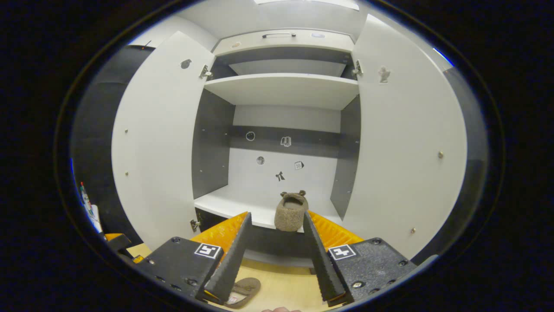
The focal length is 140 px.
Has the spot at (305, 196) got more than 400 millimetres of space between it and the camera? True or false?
True.
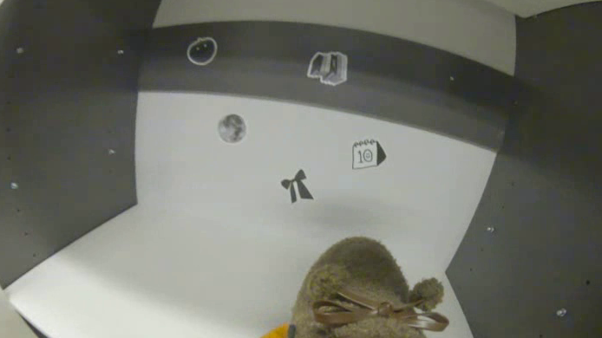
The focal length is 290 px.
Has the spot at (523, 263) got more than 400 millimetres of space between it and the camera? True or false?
False.
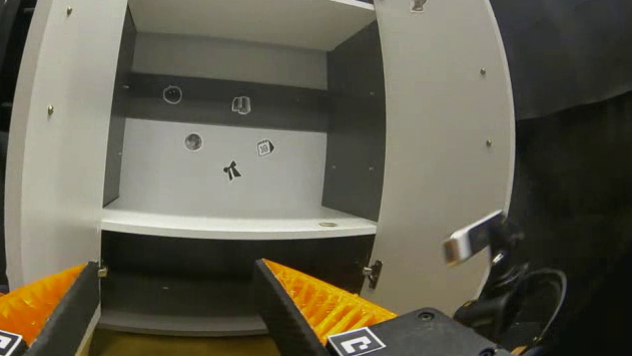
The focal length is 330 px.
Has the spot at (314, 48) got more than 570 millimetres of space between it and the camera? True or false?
True.
